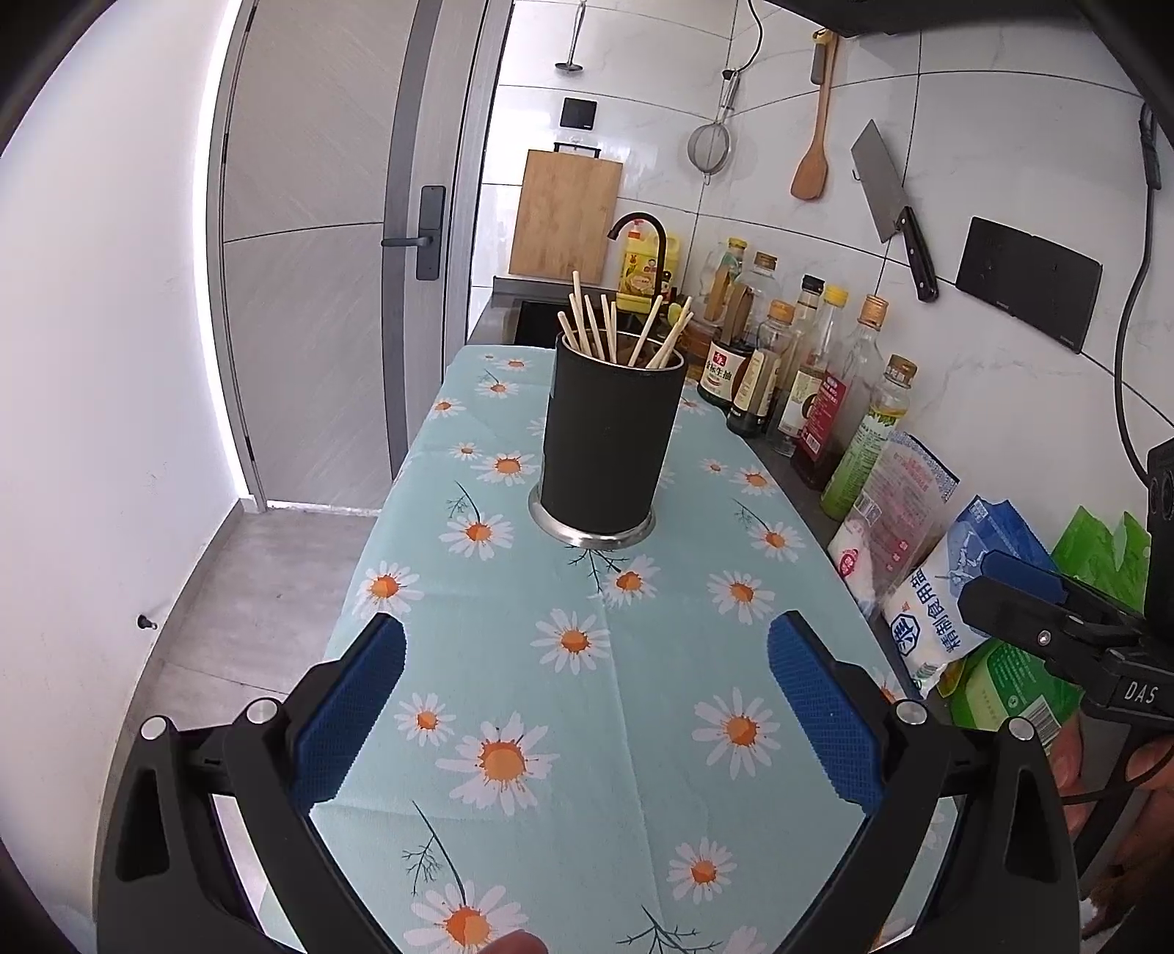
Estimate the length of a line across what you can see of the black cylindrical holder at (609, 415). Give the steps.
Actual size ≈ 19.2 cm
Opposite edges: (589, 547), (625, 333)
Size in pixels = √((625 − 589)² + (547 − 333)²) = 217 px
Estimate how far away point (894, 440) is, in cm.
36.4
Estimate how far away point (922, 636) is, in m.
0.296
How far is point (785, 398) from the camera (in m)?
0.575
